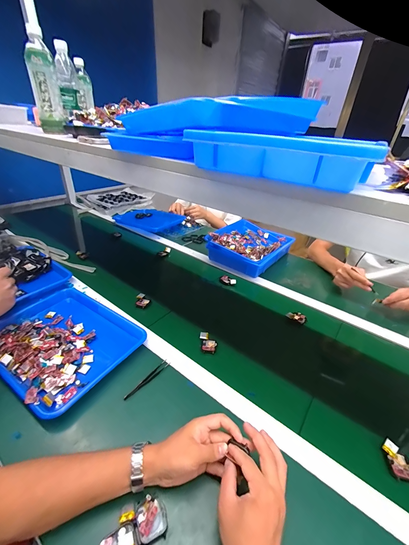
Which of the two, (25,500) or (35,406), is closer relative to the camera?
(25,500)

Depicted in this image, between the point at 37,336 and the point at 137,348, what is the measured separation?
0.756 feet

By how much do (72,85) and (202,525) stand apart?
1073 mm

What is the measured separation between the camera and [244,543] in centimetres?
26.1

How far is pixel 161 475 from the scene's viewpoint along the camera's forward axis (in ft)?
1.104

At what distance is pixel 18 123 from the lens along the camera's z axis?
3.227 ft

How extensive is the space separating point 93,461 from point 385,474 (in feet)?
1.509

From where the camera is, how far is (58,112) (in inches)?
23.96

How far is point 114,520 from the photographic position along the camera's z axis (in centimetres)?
31.9

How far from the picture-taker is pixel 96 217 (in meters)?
1.314

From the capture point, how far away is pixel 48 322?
60.8 cm

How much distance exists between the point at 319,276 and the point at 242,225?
1.289 ft

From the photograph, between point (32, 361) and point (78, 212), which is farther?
point (78, 212)

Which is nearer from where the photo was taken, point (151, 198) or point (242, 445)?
point (242, 445)

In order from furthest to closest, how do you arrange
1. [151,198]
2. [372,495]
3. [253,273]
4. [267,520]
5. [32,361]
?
[151,198], [253,273], [32,361], [372,495], [267,520]

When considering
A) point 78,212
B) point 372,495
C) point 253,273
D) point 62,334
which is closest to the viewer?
point 372,495

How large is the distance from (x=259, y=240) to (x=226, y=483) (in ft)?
2.758

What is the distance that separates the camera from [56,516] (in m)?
0.301

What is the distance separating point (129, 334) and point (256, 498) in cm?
39.9

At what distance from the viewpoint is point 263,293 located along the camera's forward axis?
82.5 cm

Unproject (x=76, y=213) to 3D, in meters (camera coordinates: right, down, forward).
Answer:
(-0.702, -0.326, 1.313)

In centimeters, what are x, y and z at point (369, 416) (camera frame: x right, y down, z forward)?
(64.7, 56.3, 93.6)

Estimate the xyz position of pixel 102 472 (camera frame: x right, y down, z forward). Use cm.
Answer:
(-13.9, 27.1, 32.4)
